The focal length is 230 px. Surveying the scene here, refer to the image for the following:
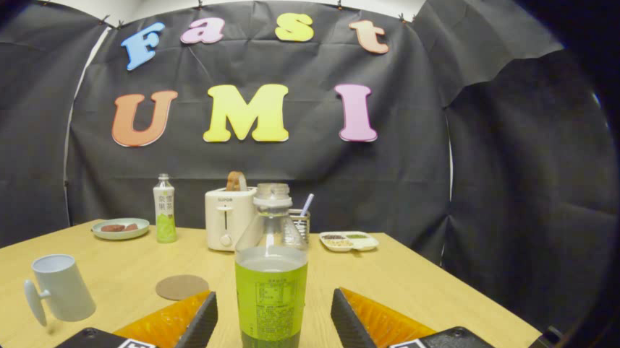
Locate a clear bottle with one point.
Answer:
(271, 283)

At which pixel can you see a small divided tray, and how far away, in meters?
(349,240), 0.601 meters

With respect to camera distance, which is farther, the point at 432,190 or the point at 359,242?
the point at 432,190

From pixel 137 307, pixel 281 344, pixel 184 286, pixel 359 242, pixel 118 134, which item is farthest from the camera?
pixel 118 134

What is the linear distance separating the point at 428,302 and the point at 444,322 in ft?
0.223

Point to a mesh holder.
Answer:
(302, 223)

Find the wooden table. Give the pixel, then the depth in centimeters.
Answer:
(444,297), 29.2 centimeters

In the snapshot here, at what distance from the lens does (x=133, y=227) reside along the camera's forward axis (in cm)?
59.3

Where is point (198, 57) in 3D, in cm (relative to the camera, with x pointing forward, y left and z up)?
(84.2, 47.0, 63.3)

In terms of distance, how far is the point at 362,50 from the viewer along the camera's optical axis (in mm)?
927

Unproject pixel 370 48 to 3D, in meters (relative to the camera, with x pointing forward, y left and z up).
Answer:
(0.928, -0.308, 0.698)

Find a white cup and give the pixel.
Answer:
(61, 288)

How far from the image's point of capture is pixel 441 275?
0.383 m

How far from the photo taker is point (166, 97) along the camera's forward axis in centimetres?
80.7

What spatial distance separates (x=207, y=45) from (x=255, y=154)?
2.203ft

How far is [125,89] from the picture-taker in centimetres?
76.9

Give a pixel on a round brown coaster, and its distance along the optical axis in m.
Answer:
[181,287], 0.309 m

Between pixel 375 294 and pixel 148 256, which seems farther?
pixel 148 256

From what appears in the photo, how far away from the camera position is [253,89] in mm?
865

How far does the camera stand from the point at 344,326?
0.328 ft

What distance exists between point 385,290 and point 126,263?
0.551 meters

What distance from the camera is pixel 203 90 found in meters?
0.837

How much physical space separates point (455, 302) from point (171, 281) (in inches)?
19.87
